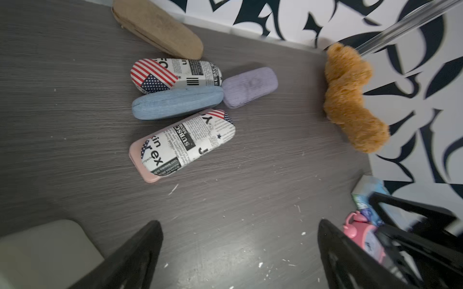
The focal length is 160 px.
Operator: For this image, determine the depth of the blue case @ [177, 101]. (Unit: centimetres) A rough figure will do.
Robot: Roughly 26 cm
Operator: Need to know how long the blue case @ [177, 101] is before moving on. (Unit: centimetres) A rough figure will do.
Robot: Roughly 15 cm
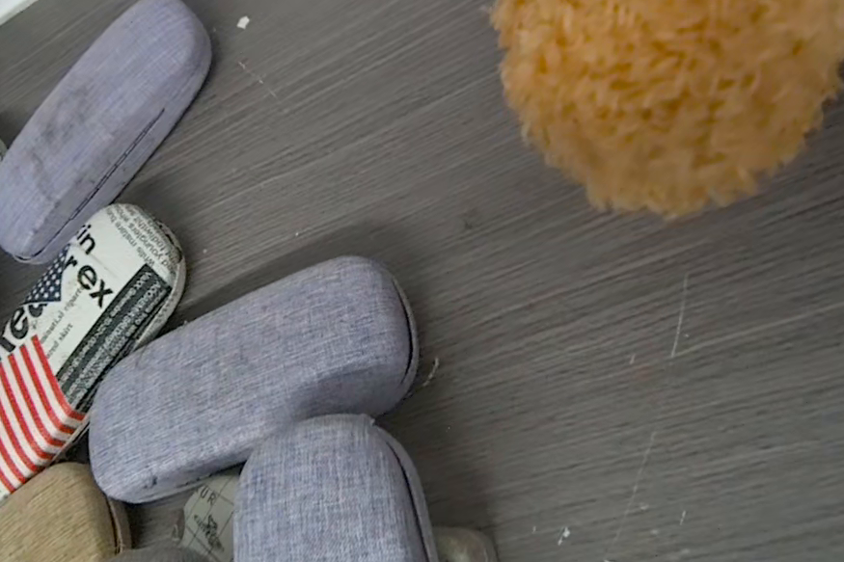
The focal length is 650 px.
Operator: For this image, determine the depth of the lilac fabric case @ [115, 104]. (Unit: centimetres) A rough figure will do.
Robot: Roughly 33 cm
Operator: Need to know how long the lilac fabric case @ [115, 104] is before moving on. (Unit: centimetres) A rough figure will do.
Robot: Roughly 16 cm
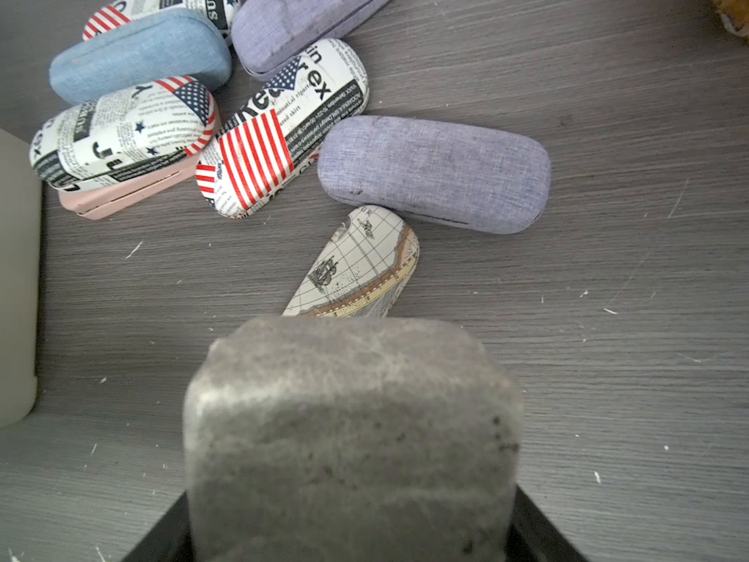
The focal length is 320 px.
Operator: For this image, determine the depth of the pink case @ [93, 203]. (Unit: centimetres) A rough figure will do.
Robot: Roughly 29 cm
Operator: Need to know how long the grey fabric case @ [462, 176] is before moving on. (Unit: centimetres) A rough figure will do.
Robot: Roughly 15 cm
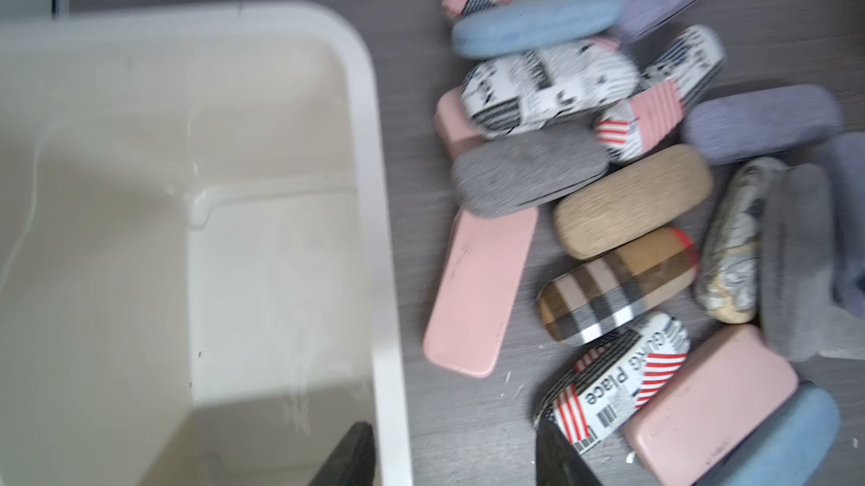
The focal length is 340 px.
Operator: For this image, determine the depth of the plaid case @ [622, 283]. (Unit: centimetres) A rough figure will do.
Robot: Roughly 30 cm
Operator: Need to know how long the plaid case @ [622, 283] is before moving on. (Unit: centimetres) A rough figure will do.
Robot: Roughly 16 cm
